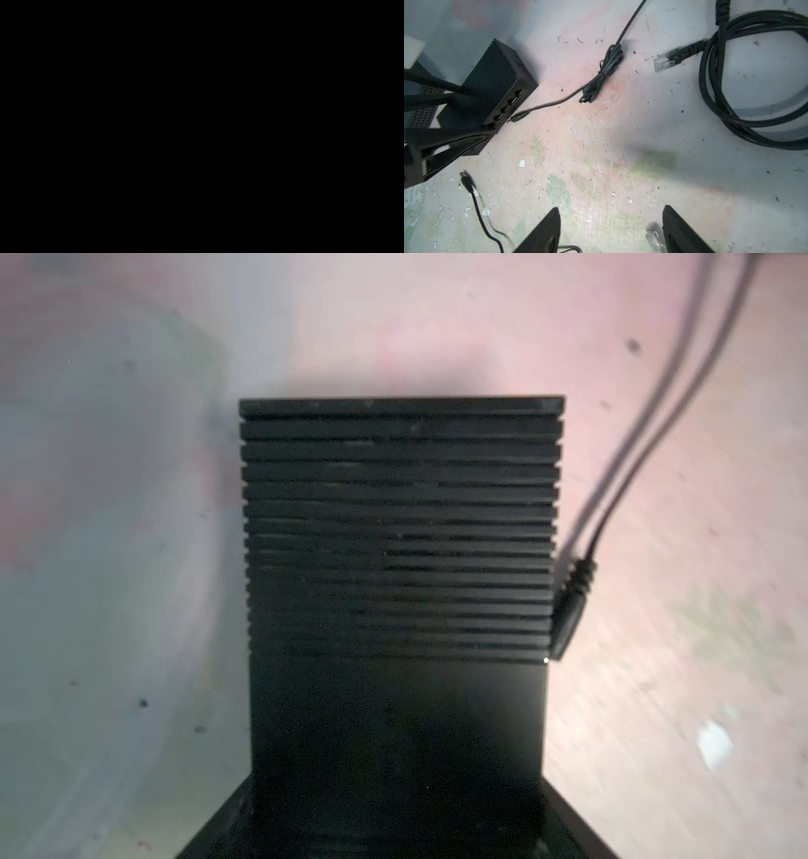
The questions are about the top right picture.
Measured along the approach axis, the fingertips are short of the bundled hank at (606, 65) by 9 centimetres.
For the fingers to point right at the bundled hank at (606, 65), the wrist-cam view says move up.
